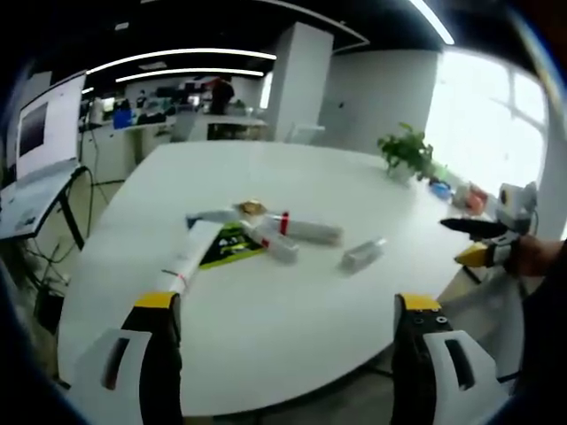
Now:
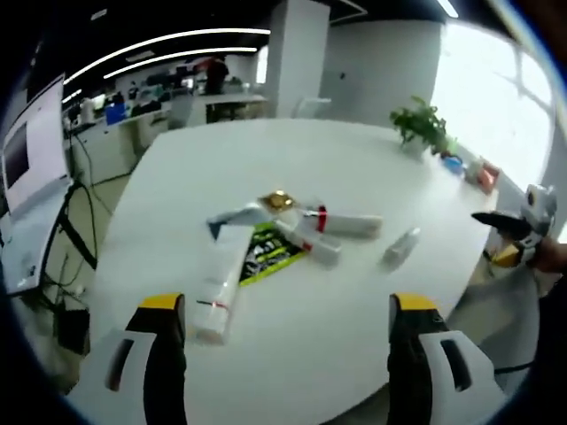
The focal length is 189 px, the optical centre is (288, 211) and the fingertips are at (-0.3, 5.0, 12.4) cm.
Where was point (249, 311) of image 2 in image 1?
[204, 291]
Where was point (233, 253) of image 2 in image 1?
[200, 242]
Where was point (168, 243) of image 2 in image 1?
[150, 231]
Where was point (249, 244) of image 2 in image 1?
[215, 237]
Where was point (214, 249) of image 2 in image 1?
[186, 238]
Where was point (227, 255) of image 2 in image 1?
[194, 242]
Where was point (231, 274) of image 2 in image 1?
[194, 258]
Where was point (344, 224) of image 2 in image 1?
[304, 229]
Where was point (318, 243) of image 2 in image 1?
[276, 241]
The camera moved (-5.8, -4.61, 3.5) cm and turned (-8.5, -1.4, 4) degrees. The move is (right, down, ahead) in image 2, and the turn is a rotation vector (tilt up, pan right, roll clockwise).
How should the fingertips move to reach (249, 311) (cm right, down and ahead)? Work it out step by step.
In image 1: (204, 291)
Lens distortion: large, but it mostly cancels out here
With the camera's turn undone = (204, 291) rotated by (8.5, 1.4, -4) degrees = (218, 264)
Shift in y = 264 - 311 = -47 px
Pixels from centre = 264 - 211 = 53 px
Depth = (focal length · move down - pixels from centre · move ahead) / shift = (189 · (-4.61) - 53 · 3.5) / (-47) = (-871.29 - 185.5) / (-47) = -1056.79 / (-47) = 22.5 cm
Right of the camera ≈ -5.2 cm
Down from the camera ≈ 13.3 cm
Offset = (right, down, depth) - fingertips = (-5.2, 13.3, 22.5) - (-0.3, 5.0, 12.4) = (-4.9, 8.3, 10.1) cm
Between the fingers? no
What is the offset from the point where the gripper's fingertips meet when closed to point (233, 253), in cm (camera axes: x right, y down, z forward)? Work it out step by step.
In image 1: (200, 242)
Lens distortion: small
With the camera's turn undone = (200, 242) rotated by (8.5, 1.4, -4) degrees = (208, 219)
Shift in y = 219 - 253 = -34 px
Pixels from centre = 219 - 211 = 8 px
Depth = (focal length · move down - pixels from centre · move ahead) / shift = (189 · (-4.61) - 8 · 3.5) / (-34) = (-871.29 - 28) / (-34) = -899.29 / (-34) = 26.4 cm
Right of the camera ≈ -8.0 cm
Down from the camera ≈ 6.1 cm
Offset = (right, down, depth) - fingertips = (-8.0, 6.1, 26.4) - (-0.3, 5.0, 12.4) = (-7.7, 1.1, 14.0) cm
Between the fingers? no
